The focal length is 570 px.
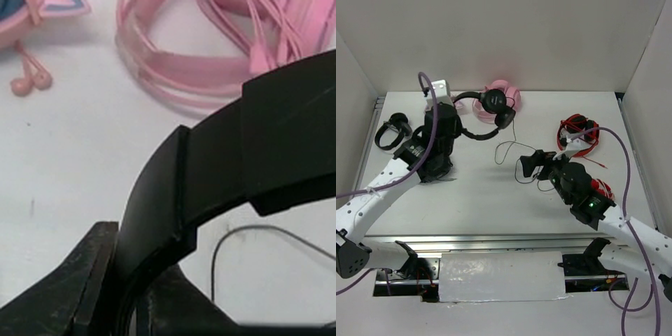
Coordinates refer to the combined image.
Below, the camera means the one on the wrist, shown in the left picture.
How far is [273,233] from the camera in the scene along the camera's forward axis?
51.4 cm

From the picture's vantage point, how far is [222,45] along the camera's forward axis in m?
0.58

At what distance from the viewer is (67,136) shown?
504mm

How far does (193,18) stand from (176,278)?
1.685ft

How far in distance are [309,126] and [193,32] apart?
1.713 feet

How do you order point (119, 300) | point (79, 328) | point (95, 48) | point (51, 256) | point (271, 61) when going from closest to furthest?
point (79, 328), point (119, 300), point (51, 256), point (271, 61), point (95, 48)

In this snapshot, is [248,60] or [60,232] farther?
[248,60]

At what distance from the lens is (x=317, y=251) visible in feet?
1.70

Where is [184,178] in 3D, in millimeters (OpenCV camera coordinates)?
(3, 2, 95)

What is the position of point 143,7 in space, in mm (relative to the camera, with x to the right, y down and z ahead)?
(-23, -150, 536)

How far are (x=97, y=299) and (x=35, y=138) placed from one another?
1.374ft

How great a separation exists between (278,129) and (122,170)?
1.398 feet

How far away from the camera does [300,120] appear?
0.08m

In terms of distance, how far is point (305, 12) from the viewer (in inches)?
19.98

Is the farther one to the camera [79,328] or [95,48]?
[95,48]

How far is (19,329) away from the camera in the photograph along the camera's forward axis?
0.08 m

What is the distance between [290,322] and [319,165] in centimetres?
43.8

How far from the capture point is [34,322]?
3.18 inches

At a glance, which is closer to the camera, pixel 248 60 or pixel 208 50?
pixel 248 60

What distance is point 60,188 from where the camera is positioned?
0.48m

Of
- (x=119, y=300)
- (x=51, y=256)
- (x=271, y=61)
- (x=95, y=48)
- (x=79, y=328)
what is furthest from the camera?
(x=95, y=48)

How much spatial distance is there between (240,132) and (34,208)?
40.4cm

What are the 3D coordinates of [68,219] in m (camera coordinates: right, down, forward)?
(-0.083, 0.043, 0.474)
